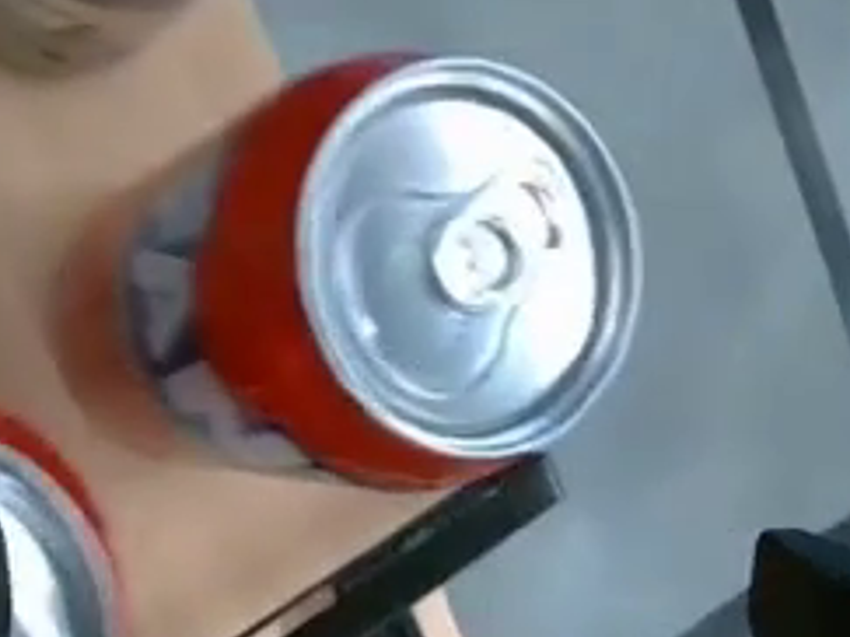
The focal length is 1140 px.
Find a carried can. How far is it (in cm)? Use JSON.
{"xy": [344, 302], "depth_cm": 14.8}
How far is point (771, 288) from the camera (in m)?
1.761
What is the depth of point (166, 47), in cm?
26.3
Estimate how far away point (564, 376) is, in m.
0.161
